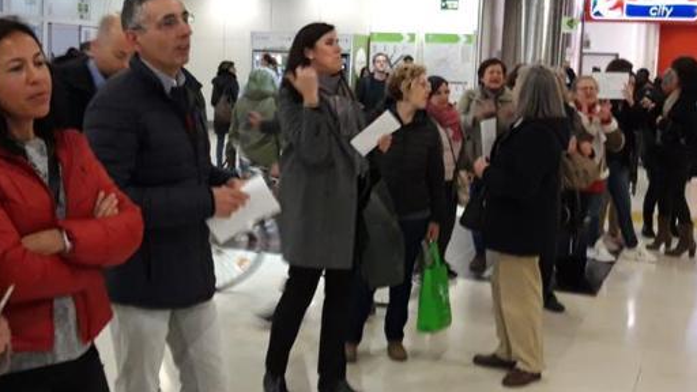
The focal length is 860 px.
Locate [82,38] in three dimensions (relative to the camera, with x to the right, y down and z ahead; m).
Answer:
(-4.82, -2.85, 15.32)

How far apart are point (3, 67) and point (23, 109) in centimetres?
10

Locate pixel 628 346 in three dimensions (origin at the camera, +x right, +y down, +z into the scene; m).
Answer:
(1.56, 0.84, 4.91)

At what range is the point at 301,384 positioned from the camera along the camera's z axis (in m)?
4.06

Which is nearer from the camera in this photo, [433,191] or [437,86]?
[433,191]

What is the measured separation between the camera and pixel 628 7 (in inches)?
618

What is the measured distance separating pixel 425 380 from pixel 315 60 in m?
1.71

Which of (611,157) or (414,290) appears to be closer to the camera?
(414,290)

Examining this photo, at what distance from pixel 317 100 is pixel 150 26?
1.14 meters

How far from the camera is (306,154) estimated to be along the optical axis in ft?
11.4

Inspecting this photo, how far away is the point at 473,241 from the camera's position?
703 centimetres

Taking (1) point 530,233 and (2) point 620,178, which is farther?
(2) point 620,178

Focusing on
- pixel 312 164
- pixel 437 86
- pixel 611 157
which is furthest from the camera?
pixel 611 157

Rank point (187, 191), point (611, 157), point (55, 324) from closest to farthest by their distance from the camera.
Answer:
1. point (55, 324)
2. point (187, 191)
3. point (611, 157)

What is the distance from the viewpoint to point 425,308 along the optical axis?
4394mm

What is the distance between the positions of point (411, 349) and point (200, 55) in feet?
50.8

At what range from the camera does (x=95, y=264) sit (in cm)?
186

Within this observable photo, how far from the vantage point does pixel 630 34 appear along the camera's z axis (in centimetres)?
2342

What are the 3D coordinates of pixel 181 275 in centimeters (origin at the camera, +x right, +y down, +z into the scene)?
(-47, 22, 242)

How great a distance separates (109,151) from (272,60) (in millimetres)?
8236

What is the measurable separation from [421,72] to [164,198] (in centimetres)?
210

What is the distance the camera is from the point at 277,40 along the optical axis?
60.2ft

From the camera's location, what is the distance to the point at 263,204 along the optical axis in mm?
2677
